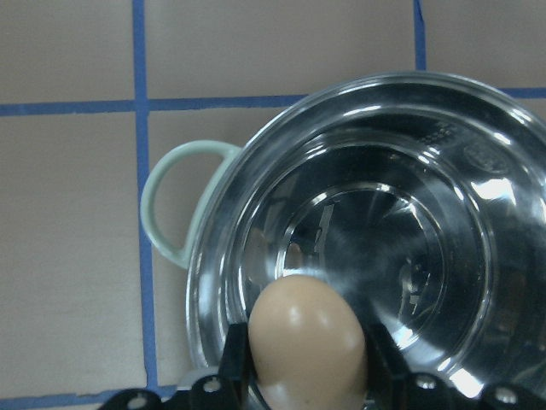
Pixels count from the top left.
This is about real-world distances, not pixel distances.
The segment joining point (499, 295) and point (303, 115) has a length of 19 centimetres.
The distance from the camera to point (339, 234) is 30 centimetres.
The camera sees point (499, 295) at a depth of 28 centimetres.
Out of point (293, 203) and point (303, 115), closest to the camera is point (303, 115).
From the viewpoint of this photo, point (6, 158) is 33 centimetres away.
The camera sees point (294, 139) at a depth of 22 centimetres.
